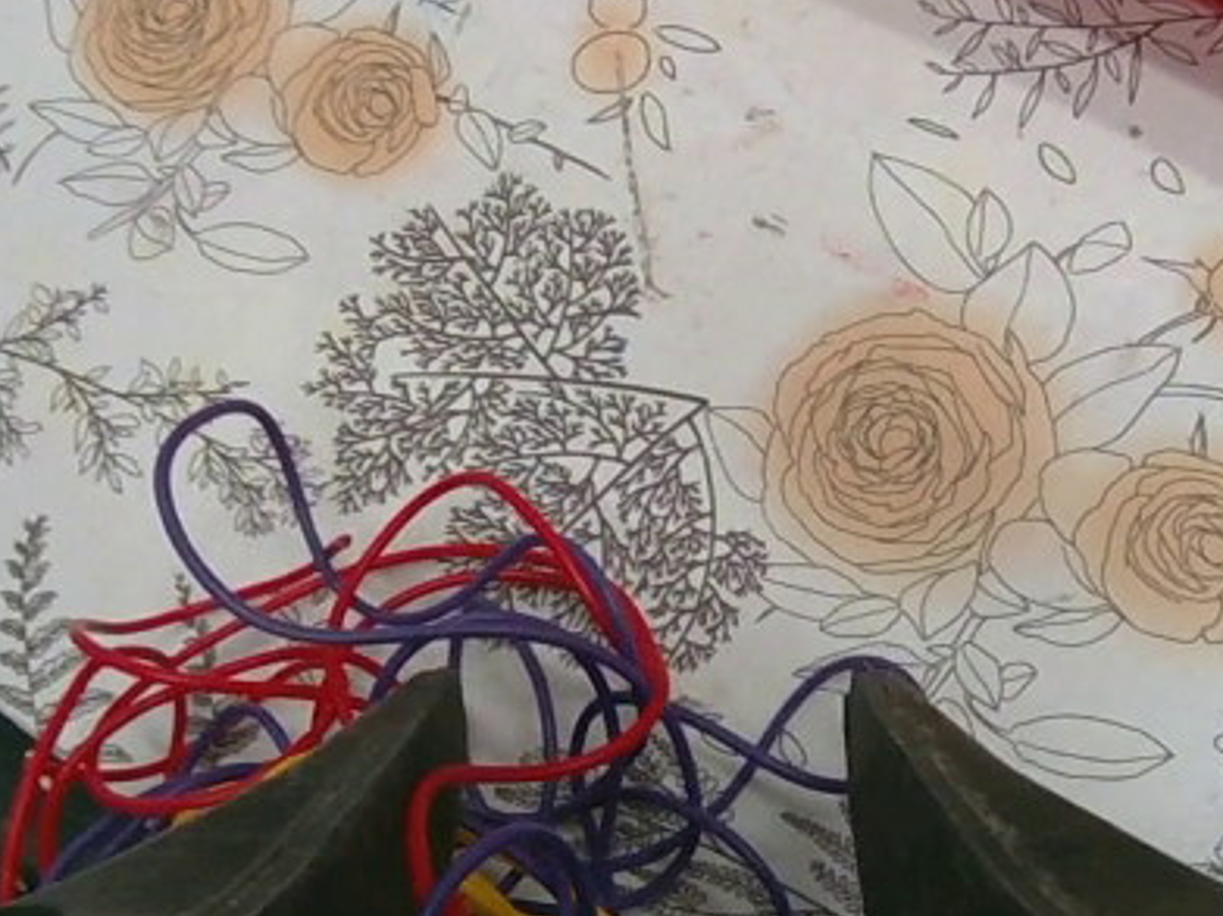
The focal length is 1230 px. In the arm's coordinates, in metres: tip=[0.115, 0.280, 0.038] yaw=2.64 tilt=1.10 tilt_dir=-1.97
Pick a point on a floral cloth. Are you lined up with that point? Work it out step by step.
Floral cloth: at (993, 289)
Going straight down, the gripper lands at: (690, 718)
Offset right in the image ≈ 0.044 m
Offset up in the image ≈ 0.062 m
Image right, in the arm's axes = (cos(yaw), sin(yaw)) = (cos(2.64), sin(2.64)) = (-0.877, 0.481)
Image up, in the arm's axes = (-sin(yaw), cos(yaw)) = (-0.481, -0.877)
Move = offset right · image right + offset up · image up = 0.044 · (-0.877, 0.481) + 0.062 · (-0.481, -0.877) = (-0.068, -0.033) m
Goal = tip + move = (0.115, 0.280) + (-0.068, -0.033) = (0.047, 0.247) m
Length of the move = √((-0.068)² + (-0.033)²) = 0.076 m
Lined up (within 0.02 m)? 0.076 ≥ 0.02, so no
